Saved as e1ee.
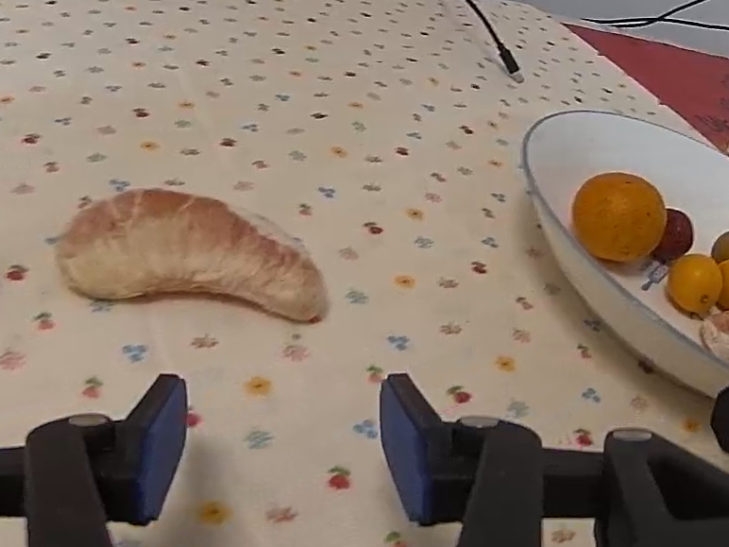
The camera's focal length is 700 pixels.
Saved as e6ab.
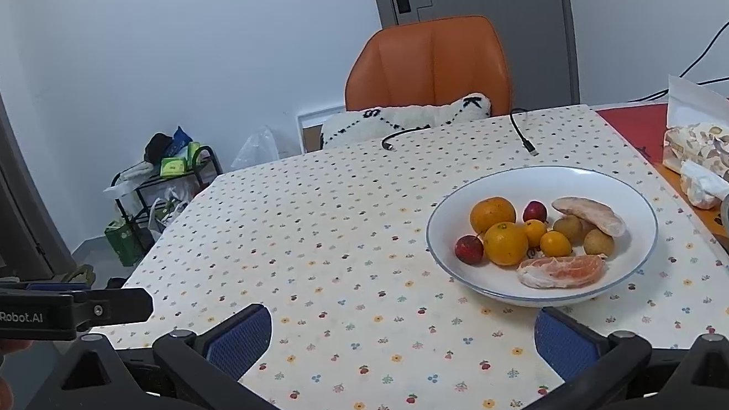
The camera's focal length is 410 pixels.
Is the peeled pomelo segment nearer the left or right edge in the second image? Right.
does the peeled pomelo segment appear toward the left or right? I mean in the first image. Left.
